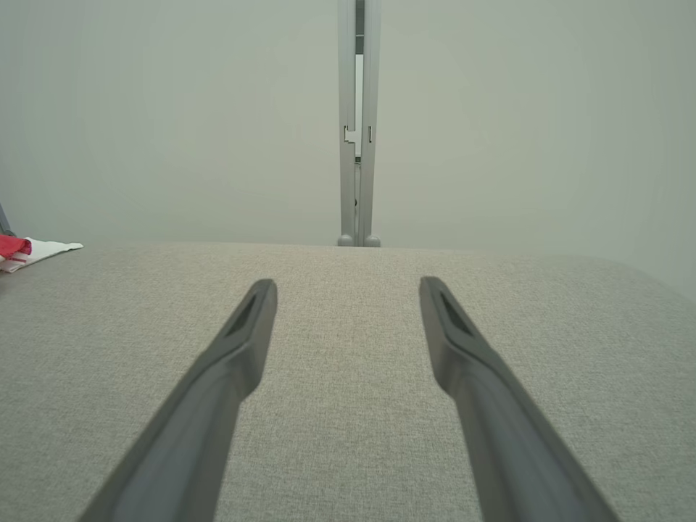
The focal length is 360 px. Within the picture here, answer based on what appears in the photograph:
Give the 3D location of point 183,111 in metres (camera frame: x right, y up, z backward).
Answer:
(-0.381, 0.347, -0.807)

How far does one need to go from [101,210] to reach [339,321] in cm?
89.4

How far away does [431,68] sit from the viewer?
0.739m

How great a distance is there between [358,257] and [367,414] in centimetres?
26.4

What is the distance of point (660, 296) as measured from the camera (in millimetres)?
430

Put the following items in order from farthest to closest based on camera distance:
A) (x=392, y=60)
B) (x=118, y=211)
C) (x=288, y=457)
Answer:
(x=118, y=211) > (x=392, y=60) > (x=288, y=457)

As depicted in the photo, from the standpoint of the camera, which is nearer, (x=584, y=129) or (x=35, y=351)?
(x=35, y=351)

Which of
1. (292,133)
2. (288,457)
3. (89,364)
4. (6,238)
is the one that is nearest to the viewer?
(288,457)

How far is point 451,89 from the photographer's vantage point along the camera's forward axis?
752 millimetres

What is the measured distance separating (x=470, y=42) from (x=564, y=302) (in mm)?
577

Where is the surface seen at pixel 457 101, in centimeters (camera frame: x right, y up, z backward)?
(23.3, 33.7, -76.1)

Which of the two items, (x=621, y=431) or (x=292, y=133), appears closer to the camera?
(x=621, y=431)

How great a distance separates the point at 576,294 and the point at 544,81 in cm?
52.6

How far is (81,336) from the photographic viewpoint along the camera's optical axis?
12.88 inches

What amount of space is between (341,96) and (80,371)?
2.286 feet

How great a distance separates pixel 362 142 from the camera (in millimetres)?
815

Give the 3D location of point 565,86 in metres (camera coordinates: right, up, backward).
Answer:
(0.442, 0.353, -0.726)

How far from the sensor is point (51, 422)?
24.7 cm

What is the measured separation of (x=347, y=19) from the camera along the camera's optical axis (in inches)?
28.04

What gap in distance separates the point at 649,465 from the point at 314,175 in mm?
761

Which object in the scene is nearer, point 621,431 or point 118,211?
point 621,431

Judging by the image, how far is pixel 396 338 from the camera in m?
0.331

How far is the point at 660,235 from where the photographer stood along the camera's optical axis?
82.4cm
